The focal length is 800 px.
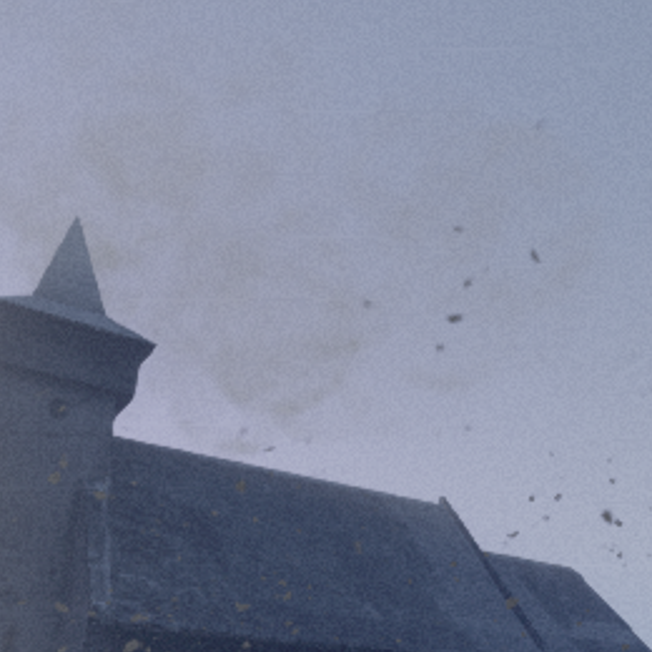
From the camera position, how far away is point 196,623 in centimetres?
1726

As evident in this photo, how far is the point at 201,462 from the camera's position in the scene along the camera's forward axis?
24.1m

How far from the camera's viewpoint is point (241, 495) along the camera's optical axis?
23.4 meters

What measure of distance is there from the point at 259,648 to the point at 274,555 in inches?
135

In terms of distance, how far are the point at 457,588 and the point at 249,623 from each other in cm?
816

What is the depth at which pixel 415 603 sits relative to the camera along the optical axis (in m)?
22.0

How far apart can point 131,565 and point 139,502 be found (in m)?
2.61

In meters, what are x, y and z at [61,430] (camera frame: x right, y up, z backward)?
(-6.77, -2.92, -20.89)

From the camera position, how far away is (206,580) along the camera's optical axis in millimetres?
19106

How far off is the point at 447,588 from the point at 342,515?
396cm

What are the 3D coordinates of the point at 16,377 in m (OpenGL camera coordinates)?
(-7.88, -1.57, -20.99)

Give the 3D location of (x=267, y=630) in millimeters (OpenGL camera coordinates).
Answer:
(-1353, -7261, -18049)

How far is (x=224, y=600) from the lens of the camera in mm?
18690

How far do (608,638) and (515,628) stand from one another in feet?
15.7

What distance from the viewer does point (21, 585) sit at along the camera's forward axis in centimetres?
1850

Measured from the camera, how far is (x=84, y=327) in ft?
72.6

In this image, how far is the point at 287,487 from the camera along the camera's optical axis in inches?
981

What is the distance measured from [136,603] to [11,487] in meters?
4.58
